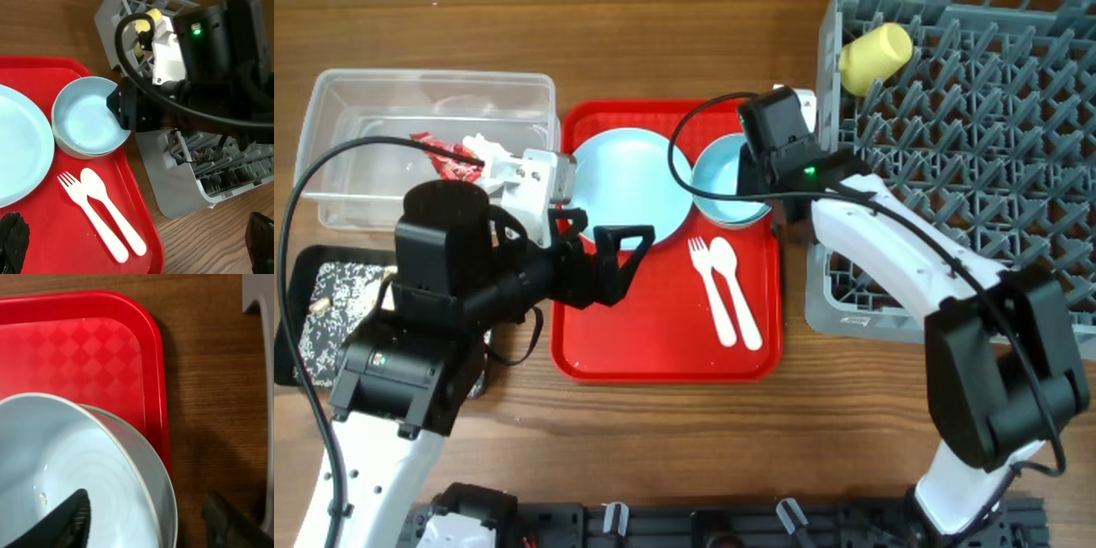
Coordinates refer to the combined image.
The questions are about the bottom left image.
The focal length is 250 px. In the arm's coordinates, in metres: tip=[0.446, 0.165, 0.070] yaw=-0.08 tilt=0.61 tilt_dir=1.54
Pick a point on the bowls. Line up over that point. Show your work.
Bowls: pixel (36, 463)
Spot straight below the gripper: (146, 496)
Error right in the picture ≈ -0.076 m
Error up in the picture ≈ 0.011 m
Picture right, in the arm's axes = (cos(yaw), sin(yaw)) = (cos(-0.08), sin(-0.08)) = (0.997, -0.080)
Picture up, in the arm's axes = (-sin(yaw), cos(yaw)) = (0.080, 0.997)
Move = error right · picture right + error up · picture up = -0.076 · (0.997, -0.080) + 0.011 · (0.080, 0.997) = (-0.075, 0.017) m
Target = tip + move = (0.446, 0.165) + (-0.075, 0.017) = (0.371, 0.182) m
Distance to move = √((-0.075)² + 0.017²) = 0.077 m
Lined up before moving (within 0.02 m)? 0.077 ≥ 0.02, so no
